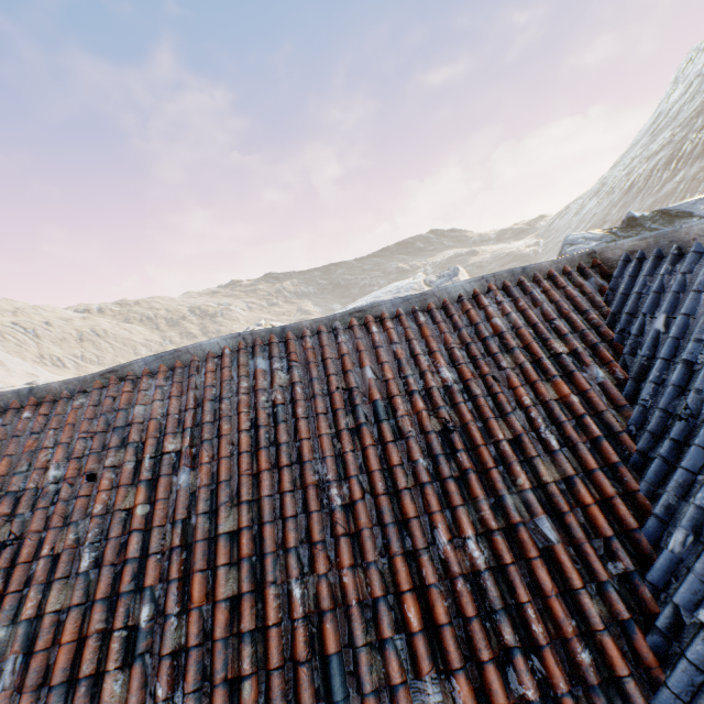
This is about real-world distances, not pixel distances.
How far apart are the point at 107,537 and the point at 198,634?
1186 millimetres

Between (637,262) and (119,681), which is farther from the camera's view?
(637,262)

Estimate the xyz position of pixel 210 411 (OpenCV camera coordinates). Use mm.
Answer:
(-1427, 605, 3555)

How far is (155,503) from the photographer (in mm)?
3043

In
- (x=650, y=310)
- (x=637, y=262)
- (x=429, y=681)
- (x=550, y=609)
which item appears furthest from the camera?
(x=637, y=262)

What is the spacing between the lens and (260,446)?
3.23m

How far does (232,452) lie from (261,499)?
1.88 feet

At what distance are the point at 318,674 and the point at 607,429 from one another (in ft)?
9.37

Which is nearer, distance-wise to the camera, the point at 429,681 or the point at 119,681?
the point at 429,681

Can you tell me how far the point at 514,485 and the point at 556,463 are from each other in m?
0.40

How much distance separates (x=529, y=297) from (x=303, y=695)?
4021mm

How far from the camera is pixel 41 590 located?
2756 mm

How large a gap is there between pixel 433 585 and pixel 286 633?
3.47ft

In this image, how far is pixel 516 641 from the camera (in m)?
2.21

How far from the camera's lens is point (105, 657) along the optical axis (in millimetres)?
2453

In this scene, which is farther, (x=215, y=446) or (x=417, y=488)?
(x=215, y=446)

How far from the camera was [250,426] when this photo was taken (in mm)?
3418

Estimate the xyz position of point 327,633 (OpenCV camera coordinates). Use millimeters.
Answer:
(-164, 1865, 2336)

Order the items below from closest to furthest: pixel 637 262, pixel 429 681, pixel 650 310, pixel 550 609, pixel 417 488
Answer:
pixel 429 681 < pixel 550 609 < pixel 417 488 < pixel 650 310 < pixel 637 262

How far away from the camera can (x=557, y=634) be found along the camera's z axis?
2.23 m

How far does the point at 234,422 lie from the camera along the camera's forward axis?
11.4 ft

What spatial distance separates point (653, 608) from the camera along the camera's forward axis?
87.0 inches

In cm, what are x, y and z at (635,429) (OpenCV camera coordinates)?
(234, 64, 291)
